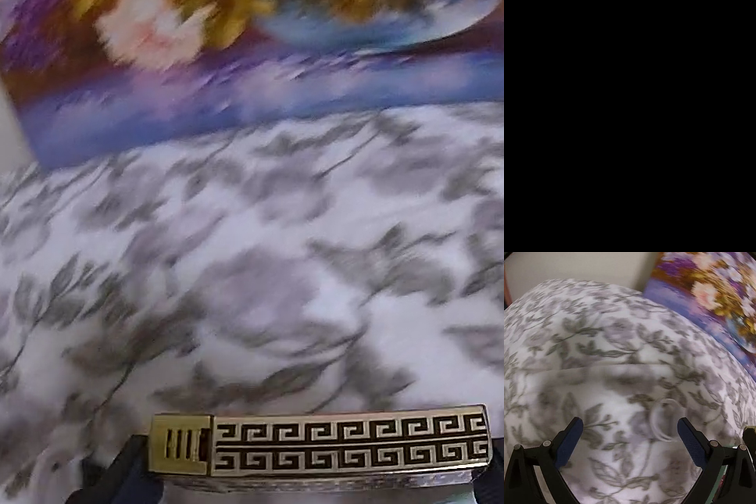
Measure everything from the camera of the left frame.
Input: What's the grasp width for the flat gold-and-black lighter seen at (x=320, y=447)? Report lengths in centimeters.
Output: about 1.7 centimeters
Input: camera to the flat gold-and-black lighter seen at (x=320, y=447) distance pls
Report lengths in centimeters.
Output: about 10.8 centimeters
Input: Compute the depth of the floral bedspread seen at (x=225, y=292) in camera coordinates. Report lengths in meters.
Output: about 0.237 meters
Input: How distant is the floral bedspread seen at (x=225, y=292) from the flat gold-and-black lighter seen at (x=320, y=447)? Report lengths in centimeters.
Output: about 14.3 centimeters
